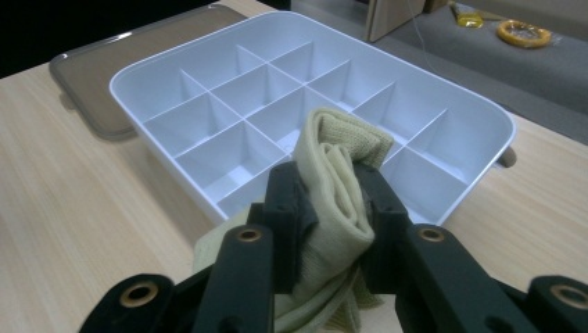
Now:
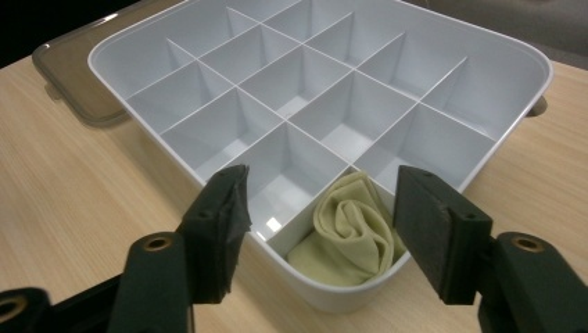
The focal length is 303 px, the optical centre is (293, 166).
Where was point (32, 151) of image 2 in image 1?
[44, 159]
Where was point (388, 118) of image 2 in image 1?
hidden
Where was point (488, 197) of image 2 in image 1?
[459, 236]
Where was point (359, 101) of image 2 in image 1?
hidden
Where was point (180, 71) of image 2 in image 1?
[193, 99]
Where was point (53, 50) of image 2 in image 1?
[69, 61]
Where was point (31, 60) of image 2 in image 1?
[47, 68]
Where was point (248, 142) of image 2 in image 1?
[252, 169]
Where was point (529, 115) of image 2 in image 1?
[500, 166]
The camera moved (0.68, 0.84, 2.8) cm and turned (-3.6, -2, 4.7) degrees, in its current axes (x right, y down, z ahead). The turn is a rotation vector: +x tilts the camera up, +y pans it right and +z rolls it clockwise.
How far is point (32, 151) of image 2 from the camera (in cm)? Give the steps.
Match in image 1: (44, 159)
Lens distortion: small
With the camera's turn undone = (44, 159) rotated by (3.6, 2, -4.7) degrees = (60, 160)
Disparity in x = 60 - 32 = 28 px
Pixels from centre = 60 - 293 = -233 px
Depth = (focal length * move right - pixels from centre * move ahead) / disparity = (303 * 0.68 - (-233) * 2.8) / 28 = (206.04 - (-652.4)) / 28 = 858.44 / 28 = 30.7 cm
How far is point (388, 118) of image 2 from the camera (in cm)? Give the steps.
Match in image 1: hidden, so can't triangulate
Depth by eye: about 25.6 cm
